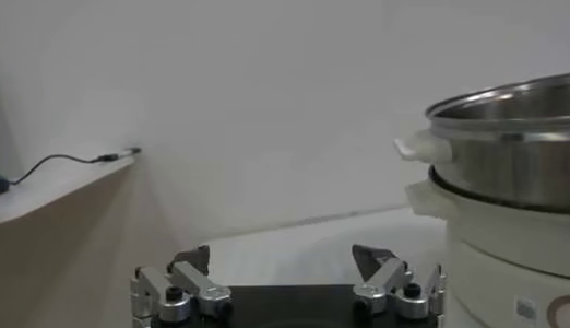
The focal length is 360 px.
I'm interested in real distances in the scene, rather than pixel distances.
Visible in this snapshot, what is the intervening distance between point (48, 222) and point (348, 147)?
0.661m

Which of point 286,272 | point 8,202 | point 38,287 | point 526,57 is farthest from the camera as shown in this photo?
point 38,287

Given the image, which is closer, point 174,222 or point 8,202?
point 8,202

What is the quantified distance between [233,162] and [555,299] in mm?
536

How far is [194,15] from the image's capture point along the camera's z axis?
658 mm

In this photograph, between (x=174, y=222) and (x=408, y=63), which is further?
(x=174, y=222)

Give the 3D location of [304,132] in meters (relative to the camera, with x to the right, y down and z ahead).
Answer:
(0.035, -0.060, 0.697)

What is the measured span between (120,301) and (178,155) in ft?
1.199

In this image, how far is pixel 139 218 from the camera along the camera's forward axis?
741mm

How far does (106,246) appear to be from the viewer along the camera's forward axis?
29.74 inches

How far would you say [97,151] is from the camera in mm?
718

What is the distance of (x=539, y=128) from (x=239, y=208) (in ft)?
1.806

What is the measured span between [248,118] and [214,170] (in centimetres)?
12.4

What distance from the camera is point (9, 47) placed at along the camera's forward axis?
0.684 meters

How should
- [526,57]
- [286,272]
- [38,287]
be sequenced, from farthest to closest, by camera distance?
[38,287] → [526,57] → [286,272]

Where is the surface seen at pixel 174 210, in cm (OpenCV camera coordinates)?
(-23.3, 9.7, 73.6)

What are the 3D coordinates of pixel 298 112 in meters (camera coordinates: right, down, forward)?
(0.024, -0.099, 0.689)

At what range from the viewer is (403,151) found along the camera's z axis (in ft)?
1.234

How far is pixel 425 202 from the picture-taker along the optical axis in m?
0.388

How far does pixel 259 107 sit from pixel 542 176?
0.491 metres

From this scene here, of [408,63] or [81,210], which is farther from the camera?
[81,210]

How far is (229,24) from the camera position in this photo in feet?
2.163

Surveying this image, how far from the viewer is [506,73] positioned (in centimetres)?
65.4
